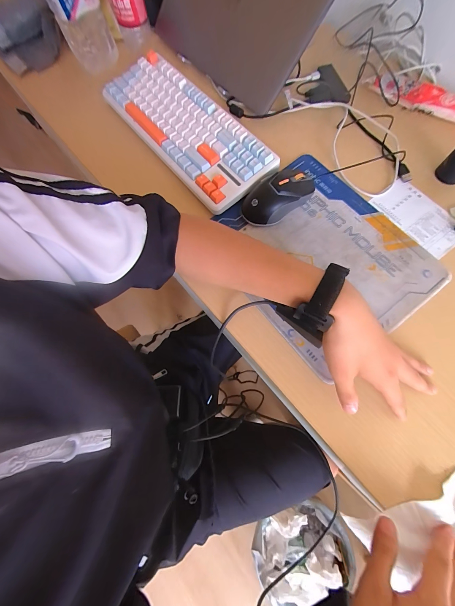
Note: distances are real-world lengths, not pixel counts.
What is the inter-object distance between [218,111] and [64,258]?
36.5 centimetres

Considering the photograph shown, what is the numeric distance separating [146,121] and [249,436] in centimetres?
63.1

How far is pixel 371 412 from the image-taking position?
0.972 ft

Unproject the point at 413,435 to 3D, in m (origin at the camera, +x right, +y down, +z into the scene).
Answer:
(0.220, 0.158, 0.286)

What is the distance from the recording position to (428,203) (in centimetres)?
38.0

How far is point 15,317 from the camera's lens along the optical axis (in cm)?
17.5

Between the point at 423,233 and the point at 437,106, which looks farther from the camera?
the point at 437,106

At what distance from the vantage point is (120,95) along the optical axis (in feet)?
1.481

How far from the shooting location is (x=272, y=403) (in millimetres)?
745

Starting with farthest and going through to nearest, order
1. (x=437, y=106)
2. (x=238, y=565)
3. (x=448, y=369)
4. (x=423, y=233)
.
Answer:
1. (x=238, y=565)
2. (x=437, y=106)
3. (x=423, y=233)
4. (x=448, y=369)

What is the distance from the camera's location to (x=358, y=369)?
242 millimetres

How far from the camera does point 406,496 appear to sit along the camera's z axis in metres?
0.267

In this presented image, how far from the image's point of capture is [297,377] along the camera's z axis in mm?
313

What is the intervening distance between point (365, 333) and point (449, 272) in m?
0.221

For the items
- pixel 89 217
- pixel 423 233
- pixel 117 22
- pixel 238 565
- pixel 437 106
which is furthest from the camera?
pixel 238 565

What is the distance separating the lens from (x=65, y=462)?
0.626 feet

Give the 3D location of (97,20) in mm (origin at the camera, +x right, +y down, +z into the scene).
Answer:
(-265, -579, 493)

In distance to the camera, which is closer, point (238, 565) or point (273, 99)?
point (273, 99)

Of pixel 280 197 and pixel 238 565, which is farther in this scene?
pixel 238 565

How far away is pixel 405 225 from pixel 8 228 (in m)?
0.480

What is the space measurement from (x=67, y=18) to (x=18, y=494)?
0.746 m

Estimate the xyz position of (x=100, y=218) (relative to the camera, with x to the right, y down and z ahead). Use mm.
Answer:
(-126, -84, 239)

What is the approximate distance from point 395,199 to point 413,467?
37.2 centimetres
